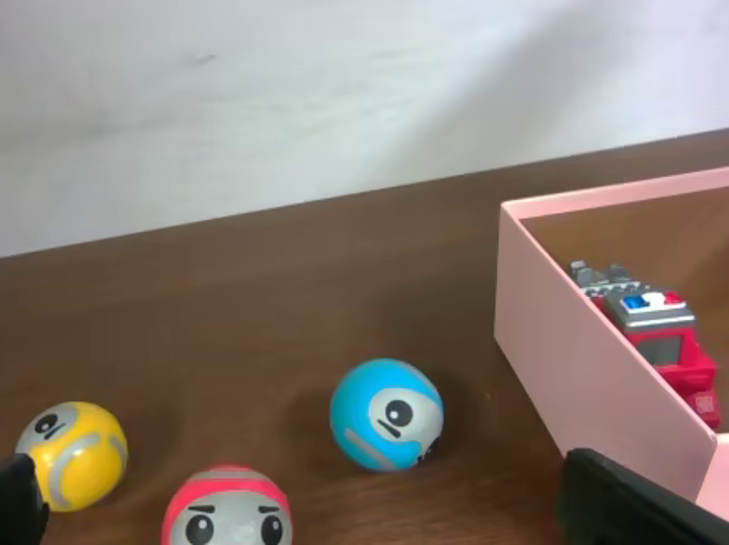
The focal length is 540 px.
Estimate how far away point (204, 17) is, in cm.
51.4
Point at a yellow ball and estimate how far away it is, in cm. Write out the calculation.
Location: (72, 440)
Opposite edges: (50, 409), (102, 496)
Span in pixels = √((102 - 50)² + (496 - 409)²) = 101 px
Physical span ≈ 5.4 cm
Depth = focal length · physical span / span in pixels = 540 · 5.4 / 101 = 28.9 cm
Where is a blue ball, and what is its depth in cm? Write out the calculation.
Location: (387, 407)
Opposite edges: (346, 375), (426, 455)
Span in pixels = √((426 - 346)² + (455 - 375)²) = 113 px
Physical span ≈ 5.6 cm
Depth = focal length · physical span / span in pixels = 540 · 5.6 / 113 = 26.8 cm
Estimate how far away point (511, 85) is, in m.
0.57
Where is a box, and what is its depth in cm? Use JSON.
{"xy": [721, 235], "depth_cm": 33.3}
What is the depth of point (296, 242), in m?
0.54
